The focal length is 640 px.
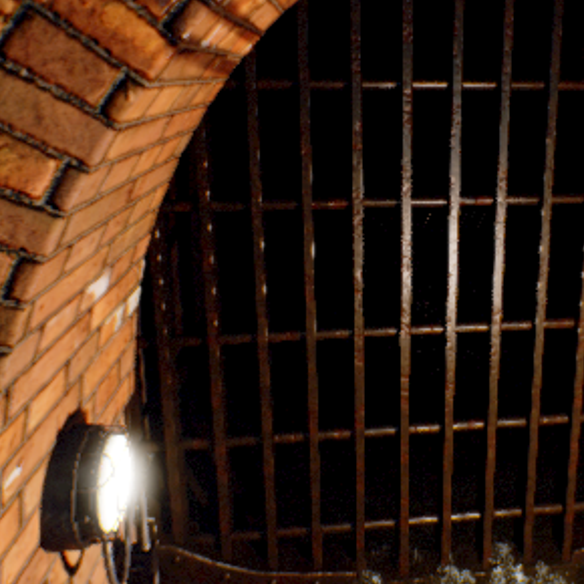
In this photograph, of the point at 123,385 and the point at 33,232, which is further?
the point at 123,385

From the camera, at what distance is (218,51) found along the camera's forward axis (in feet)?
4.57

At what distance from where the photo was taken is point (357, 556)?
4.69 meters

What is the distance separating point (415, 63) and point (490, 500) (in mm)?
12345

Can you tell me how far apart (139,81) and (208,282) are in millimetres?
3030

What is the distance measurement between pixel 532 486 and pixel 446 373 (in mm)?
1109

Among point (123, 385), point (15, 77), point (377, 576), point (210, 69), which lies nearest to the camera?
point (15, 77)

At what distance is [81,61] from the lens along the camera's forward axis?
103cm

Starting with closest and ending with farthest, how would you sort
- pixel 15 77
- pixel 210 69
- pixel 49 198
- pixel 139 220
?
pixel 15 77
pixel 49 198
pixel 210 69
pixel 139 220

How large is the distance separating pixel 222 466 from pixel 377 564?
55.7 inches

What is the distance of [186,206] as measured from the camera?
399cm

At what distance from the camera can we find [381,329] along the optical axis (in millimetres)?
4212

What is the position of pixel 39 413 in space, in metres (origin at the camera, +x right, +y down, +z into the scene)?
(-0.48, 0.23, 1.41)

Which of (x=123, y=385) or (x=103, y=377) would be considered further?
(x=123, y=385)

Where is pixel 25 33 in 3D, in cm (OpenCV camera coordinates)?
(-38, -39, 100)

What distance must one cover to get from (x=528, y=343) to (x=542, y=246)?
2.39ft

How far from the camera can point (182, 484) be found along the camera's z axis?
462cm

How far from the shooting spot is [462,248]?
12478 millimetres

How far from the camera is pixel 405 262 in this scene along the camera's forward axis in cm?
398

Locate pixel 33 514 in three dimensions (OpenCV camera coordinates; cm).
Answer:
(-50, 43, 147)

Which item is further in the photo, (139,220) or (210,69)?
(139,220)

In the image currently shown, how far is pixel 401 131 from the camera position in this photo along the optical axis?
3.72 m

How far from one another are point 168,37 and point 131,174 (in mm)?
425
